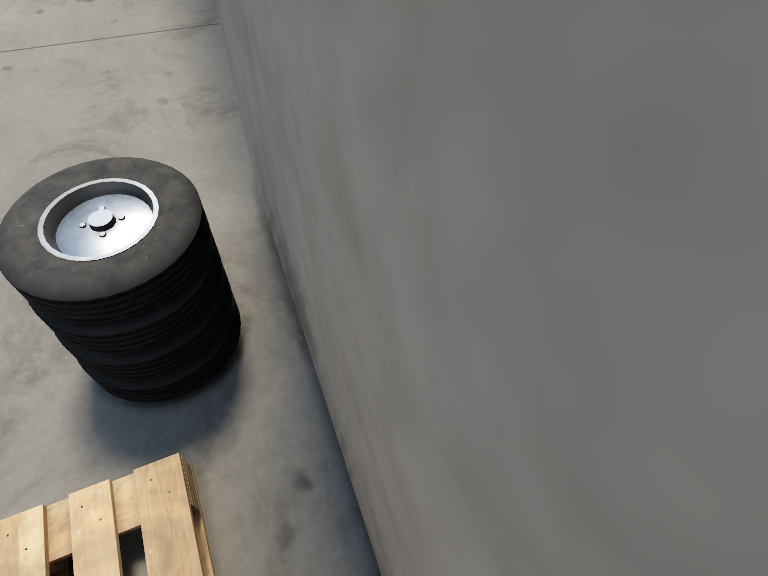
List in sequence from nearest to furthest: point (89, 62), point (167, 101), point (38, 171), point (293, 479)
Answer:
point (293, 479), point (38, 171), point (167, 101), point (89, 62)

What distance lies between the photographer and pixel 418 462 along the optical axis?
50.1cm

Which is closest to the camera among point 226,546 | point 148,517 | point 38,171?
point 148,517

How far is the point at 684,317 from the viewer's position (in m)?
0.133

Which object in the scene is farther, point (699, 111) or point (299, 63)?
point (299, 63)

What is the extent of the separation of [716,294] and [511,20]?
112mm

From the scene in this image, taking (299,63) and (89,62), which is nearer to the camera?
(299,63)

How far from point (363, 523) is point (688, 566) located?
1.378 meters

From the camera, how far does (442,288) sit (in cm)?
30.2

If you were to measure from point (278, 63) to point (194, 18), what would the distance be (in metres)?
2.828

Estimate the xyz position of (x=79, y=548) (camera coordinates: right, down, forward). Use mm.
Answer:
(-749, 641, 1202)

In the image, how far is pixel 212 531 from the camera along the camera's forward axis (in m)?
1.366

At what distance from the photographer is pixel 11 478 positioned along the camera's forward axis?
142.1cm

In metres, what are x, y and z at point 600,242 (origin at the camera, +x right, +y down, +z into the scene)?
(0.069, -0.015, 0.156)

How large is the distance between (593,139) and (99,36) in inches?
135.63

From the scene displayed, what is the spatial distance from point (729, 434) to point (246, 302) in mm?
1783

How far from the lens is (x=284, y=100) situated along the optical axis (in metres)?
0.717

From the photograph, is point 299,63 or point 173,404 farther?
point 173,404

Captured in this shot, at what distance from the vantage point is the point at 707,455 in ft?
0.452

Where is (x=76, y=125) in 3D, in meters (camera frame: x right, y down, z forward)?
(-1.473, -0.778, 2.342)

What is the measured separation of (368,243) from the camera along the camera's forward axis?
0.456 m

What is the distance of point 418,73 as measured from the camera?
25.3 centimetres

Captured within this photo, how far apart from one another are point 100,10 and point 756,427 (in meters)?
3.790
